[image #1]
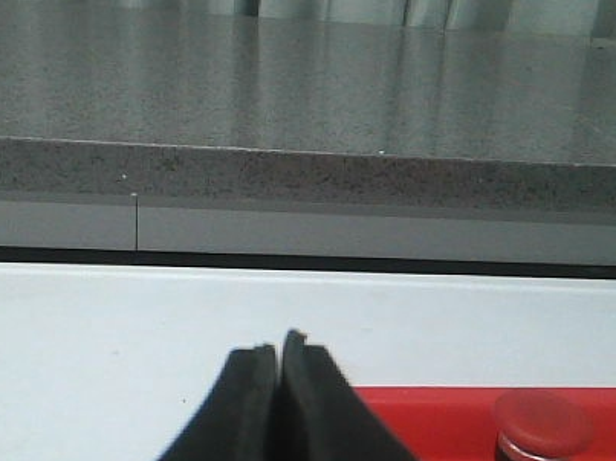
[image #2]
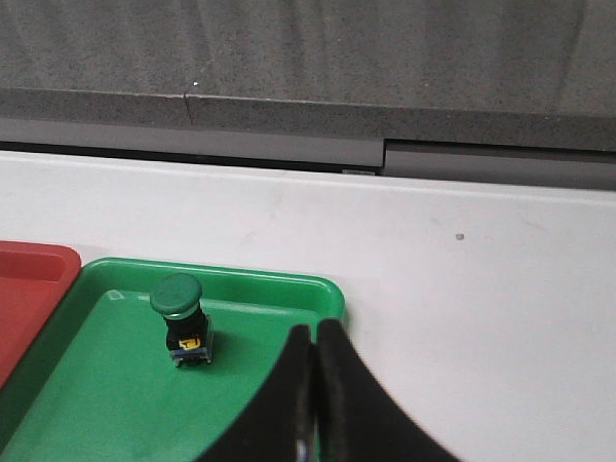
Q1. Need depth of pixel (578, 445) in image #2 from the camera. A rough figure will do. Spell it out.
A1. three hundred sixty-one millimetres

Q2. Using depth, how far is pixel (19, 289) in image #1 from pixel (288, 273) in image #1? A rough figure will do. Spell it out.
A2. one hundred ninety-five millimetres

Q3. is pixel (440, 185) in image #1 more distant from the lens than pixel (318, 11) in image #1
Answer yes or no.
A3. no

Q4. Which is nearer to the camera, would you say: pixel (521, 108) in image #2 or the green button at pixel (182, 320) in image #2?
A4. the green button at pixel (182, 320) in image #2

